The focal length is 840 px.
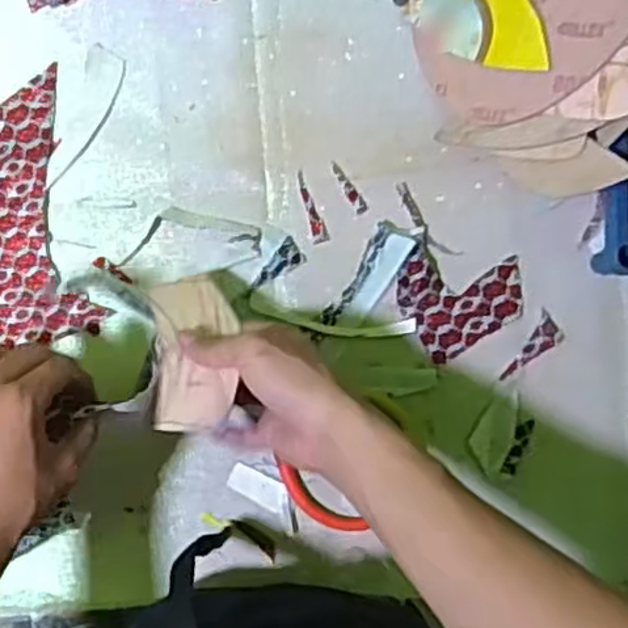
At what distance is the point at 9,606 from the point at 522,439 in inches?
16.52

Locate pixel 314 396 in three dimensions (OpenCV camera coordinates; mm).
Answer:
(-2, 49, 494)

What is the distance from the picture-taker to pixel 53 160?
0.629 m

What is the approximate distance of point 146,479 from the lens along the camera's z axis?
640 mm

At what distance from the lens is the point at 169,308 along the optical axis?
586 millimetres

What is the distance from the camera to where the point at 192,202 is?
2.121 feet

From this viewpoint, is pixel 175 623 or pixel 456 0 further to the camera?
pixel 456 0

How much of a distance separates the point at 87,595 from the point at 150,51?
42.5 centimetres

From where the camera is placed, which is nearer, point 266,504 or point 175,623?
point 175,623

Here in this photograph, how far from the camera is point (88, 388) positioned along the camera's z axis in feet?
1.718

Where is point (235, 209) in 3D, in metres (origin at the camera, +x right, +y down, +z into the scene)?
(-0.064, -0.079, 0.653)

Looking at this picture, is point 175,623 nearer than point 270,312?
Yes

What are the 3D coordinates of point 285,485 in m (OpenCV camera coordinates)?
(-0.025, 0.136, 0.653)

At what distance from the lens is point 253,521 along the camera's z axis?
65.0 centimetres

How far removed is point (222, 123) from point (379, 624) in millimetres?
382

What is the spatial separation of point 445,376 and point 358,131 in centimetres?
20.2

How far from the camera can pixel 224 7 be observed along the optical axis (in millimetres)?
657

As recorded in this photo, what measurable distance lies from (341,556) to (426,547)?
0.197 m

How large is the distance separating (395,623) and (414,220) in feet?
0.993

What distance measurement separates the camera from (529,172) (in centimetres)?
66.2

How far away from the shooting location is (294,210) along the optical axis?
26.12 inches
